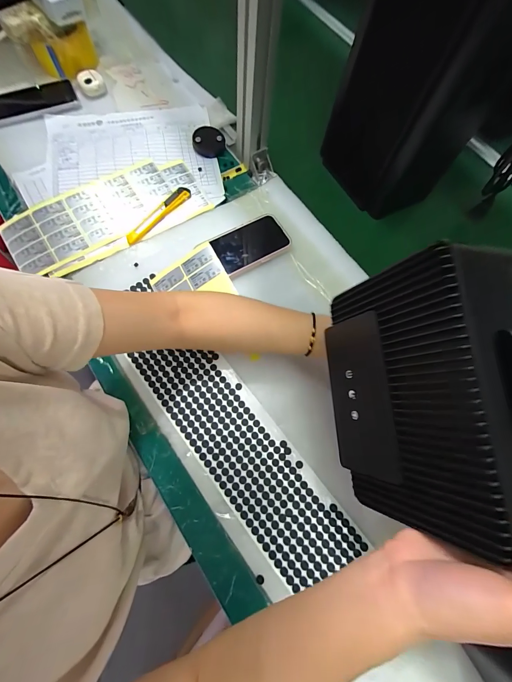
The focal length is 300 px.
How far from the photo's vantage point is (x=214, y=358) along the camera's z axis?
43.0 cm

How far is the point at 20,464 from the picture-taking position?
20.3cm

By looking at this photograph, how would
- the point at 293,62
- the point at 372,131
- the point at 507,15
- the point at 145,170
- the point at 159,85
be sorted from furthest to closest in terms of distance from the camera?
the point at 293,62 → the point at 159,85 → the point at 145,170 → the point at 372,131 → the point at 507,15

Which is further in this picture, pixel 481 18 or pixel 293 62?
pixel 293 62

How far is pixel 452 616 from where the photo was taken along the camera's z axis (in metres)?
0.163

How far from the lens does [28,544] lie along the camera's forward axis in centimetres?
19.4

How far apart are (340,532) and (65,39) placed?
93.7 cm

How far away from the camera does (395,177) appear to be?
20.03 inches

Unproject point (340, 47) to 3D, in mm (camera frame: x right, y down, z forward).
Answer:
(239, -830, 844)

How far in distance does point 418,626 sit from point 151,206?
58.7cm

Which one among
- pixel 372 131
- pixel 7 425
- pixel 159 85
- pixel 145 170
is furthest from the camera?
pixel 159 85

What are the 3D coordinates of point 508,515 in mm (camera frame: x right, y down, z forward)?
(195, 135, 231)

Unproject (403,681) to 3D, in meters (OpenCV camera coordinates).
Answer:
(0.163, 0.378, 0.331)

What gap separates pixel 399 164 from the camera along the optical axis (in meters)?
0.483

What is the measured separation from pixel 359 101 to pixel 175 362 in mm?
486

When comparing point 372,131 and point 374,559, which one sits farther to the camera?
point 372,131

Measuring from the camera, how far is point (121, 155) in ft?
1.799

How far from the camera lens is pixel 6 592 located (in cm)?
17.8

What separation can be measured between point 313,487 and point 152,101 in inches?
29.65

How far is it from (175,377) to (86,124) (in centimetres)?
52.5

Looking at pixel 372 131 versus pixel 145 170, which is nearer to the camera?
pixel 372 131

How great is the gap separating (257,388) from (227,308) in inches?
5.24

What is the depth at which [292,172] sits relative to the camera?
3.027 feet
